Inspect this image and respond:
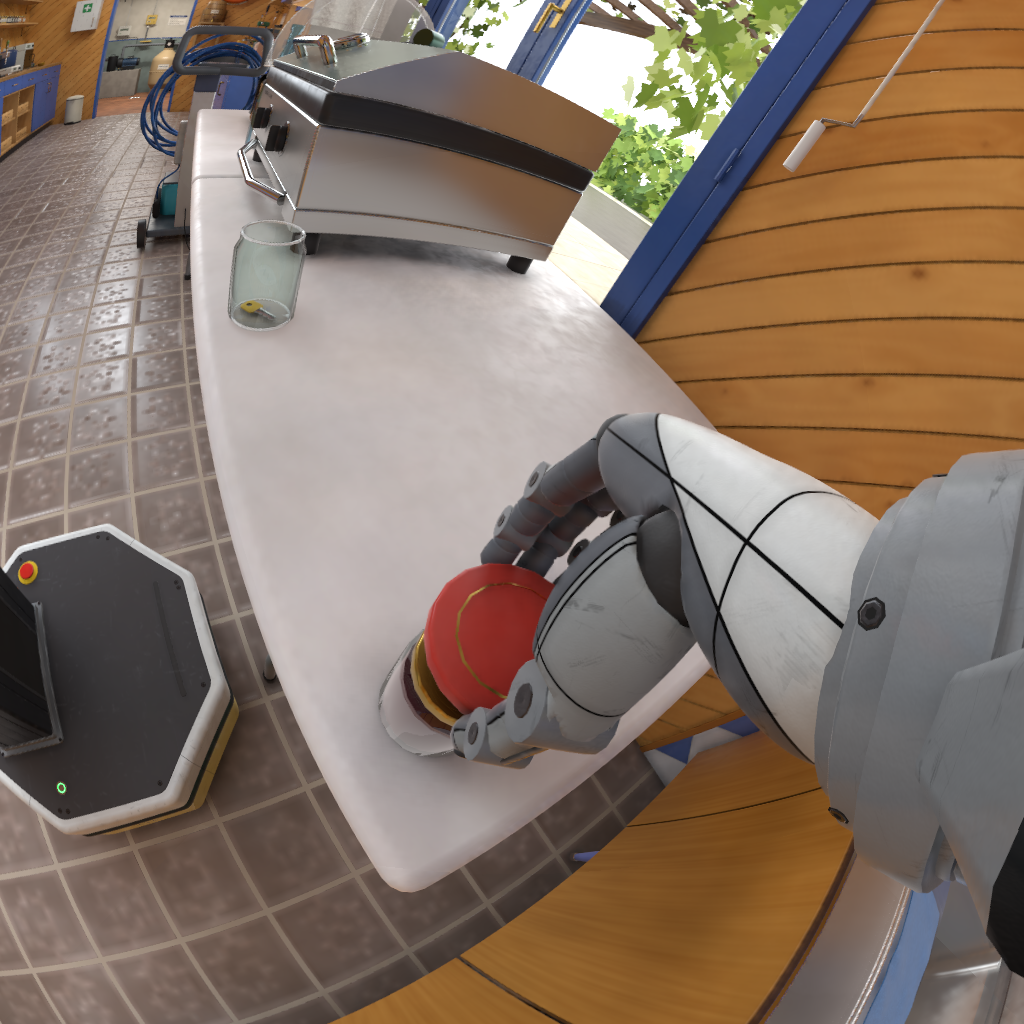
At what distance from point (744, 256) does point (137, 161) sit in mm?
4358

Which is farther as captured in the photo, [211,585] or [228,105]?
[228,105]

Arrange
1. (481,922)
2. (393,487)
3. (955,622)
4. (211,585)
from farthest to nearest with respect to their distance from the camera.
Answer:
(211,585) > (481,922) > (393,487) > (955,622)

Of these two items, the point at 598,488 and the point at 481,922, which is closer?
the point at 598,488

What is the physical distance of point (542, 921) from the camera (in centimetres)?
54.7

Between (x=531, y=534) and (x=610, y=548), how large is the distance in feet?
0.347

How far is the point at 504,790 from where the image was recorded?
0.871 ft

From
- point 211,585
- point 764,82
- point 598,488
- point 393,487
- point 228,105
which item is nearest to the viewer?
point 598,488

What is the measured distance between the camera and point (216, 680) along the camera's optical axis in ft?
1.985

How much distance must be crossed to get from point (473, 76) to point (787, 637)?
0.703 metres

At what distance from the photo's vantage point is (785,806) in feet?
1.602

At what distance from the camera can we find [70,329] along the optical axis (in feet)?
3.490

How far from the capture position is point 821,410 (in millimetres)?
656

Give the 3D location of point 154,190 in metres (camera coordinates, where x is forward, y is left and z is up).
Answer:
(1.837, 2.337, 2.102)

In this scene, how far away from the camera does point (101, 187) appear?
165.4 cm

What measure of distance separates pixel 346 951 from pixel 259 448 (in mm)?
950

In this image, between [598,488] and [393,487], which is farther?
[393,487]

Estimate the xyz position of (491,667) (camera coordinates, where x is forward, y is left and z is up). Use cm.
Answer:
(17.0, 0.8, -6.0)

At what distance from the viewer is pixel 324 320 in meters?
0.476

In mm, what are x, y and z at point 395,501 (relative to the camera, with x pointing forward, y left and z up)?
(371, 96, 9)

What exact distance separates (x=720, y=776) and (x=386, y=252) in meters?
1.140

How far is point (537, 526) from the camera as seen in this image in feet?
0.625

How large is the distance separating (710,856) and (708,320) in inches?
36.02
